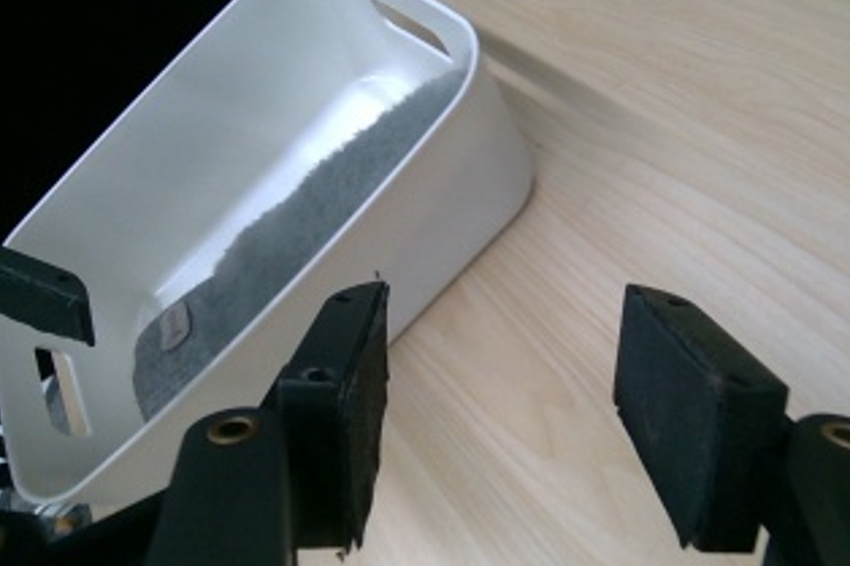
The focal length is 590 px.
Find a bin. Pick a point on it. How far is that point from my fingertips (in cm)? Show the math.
Where the fingertips would meet: at (492, 318), depth ≈ 11.2 cm
Bin: at (439, 163), depth ≈ 23.9 cm
Ahead = object depth − fingertip depth = 23.9 − 11.2 = 12.7 cm
Right of the fingertips ≈ -1.1 cm
Down from the fingertips ≈ -5.5 cm
Total distance = √(ahead² + right² + down²) = √(12.7² + (-1.1)² + (-5.5)²) = 13.9 cm
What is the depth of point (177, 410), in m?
0.227
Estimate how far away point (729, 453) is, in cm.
7.0
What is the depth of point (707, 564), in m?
0.210
